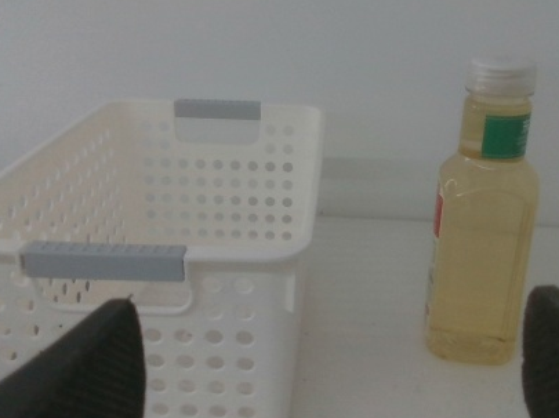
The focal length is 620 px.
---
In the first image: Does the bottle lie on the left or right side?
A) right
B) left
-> A) right
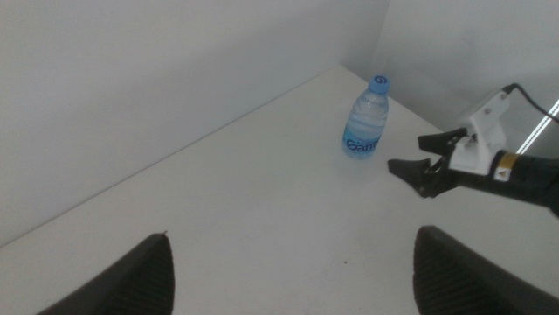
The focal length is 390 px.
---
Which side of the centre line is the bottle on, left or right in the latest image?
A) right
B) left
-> A) right
